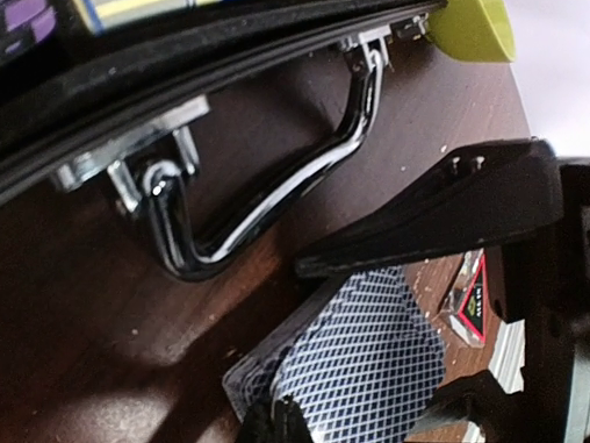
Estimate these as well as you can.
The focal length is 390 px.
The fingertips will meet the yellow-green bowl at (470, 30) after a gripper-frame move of 4.3 inches to the right, 4.1 inches up and 5.9 inches forward.
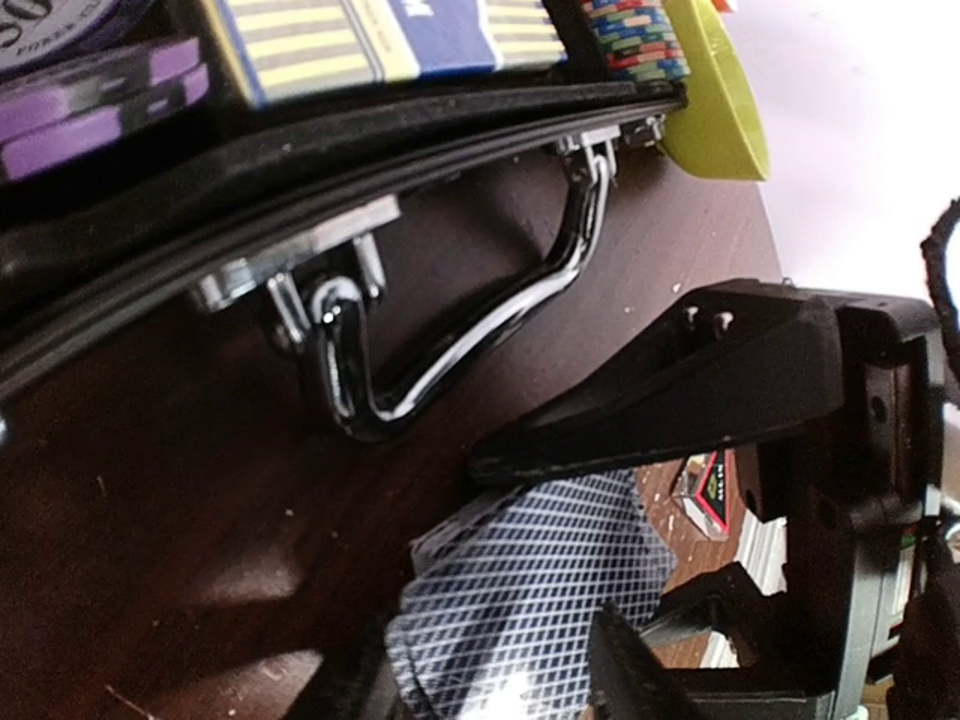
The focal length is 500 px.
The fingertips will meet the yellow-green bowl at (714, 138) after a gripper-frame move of 3.7 inches to the right, 4.0 inches up and 6.2 inches forward.
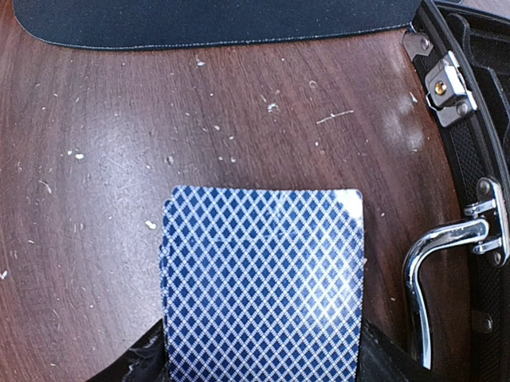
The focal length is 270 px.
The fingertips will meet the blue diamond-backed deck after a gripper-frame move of 0.0 inches to the left, 1.4 inches up and 0.0 inches back.
